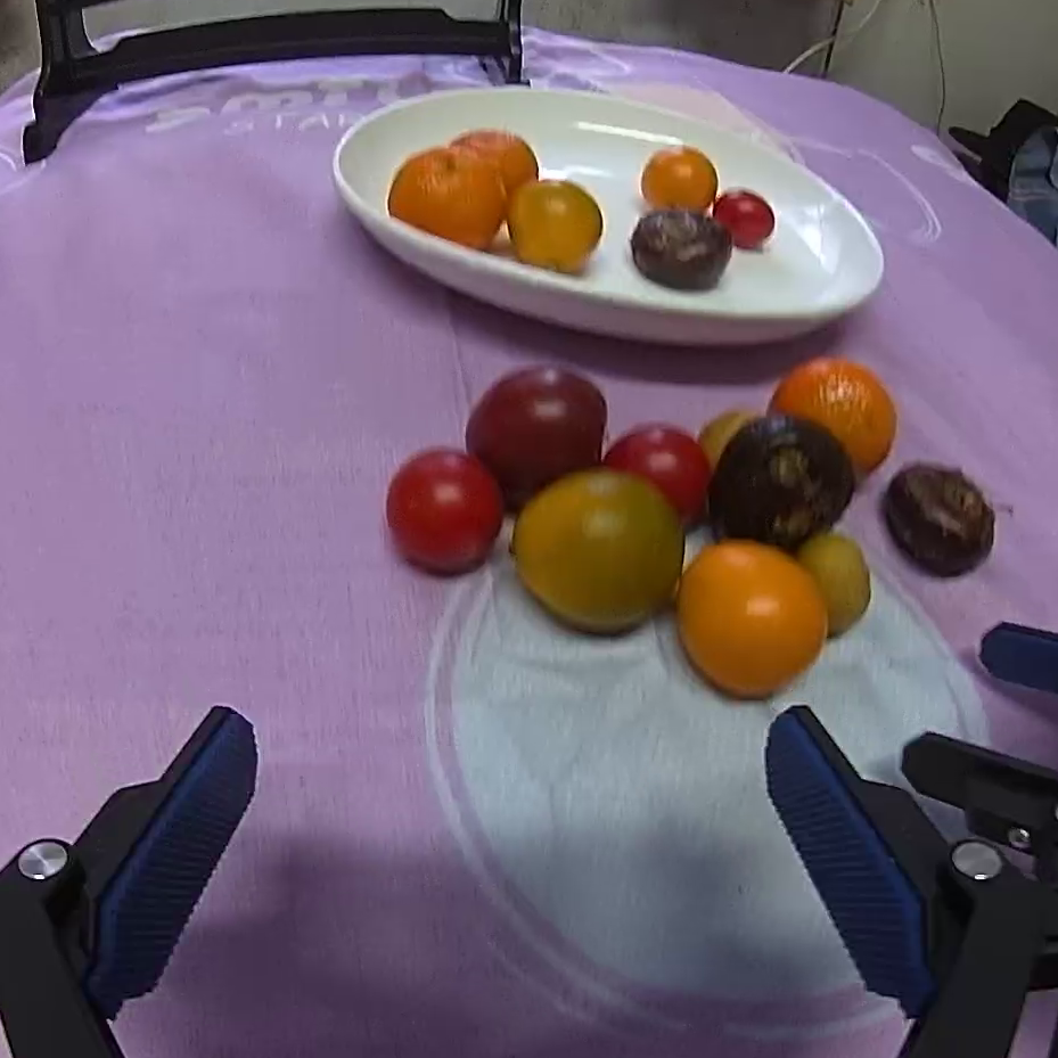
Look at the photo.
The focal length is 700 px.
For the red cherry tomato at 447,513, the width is 2.9 cm.
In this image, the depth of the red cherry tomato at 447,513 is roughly 17.1 cm.
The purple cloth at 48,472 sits 19.0 cm from the camera.
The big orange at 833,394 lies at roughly 19.7 cm from the camera.
